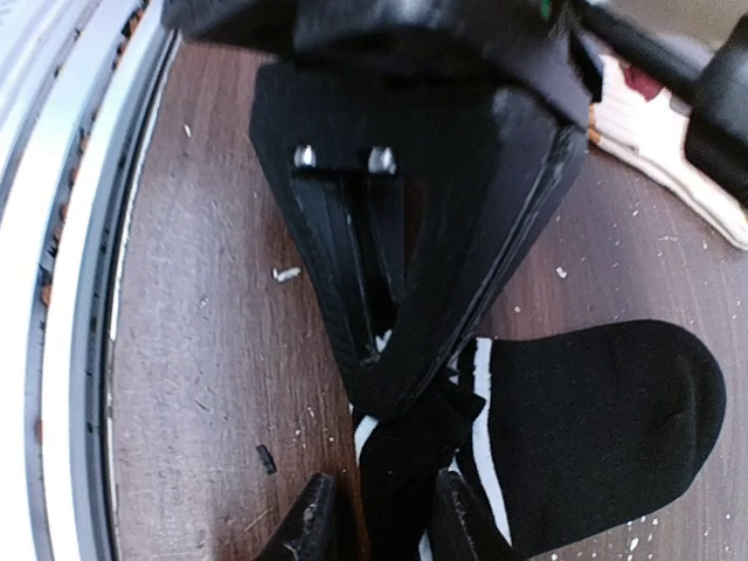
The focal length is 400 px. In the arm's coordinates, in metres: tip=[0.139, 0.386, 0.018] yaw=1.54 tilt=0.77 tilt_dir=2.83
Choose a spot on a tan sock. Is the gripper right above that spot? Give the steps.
Tan sock: at (655, 133)
Where the gripper would land: (384, 490)
Error right in the image: about 0.165 m
Error up in the image: about 0.157 m
Image right, in the arm's axes = (cos(yaw), sin(yaw)) = (cos(1.54), sin(1.54)) = (0.031, 1.000)
Image up, in the arm's axes = (-sin(yaw), cos(yaw)) = (-1.000, 0.031)
Move = error right * image right + error up * image up = 0.165 * (0.031, 1.000) + 0.157 * (-1.000, 0.031) = (-0.152, 0.170) m
Goal = tip + move = (0.139, 0.386) + (-0.152, 0.170) = (-0.013, 0.556) m
Distance to move = sqrt((-0.152)^2 + 0.170^2) = 0.228 m
Lined up (within 0.02 m)? 0.228 >= 0.02, so no
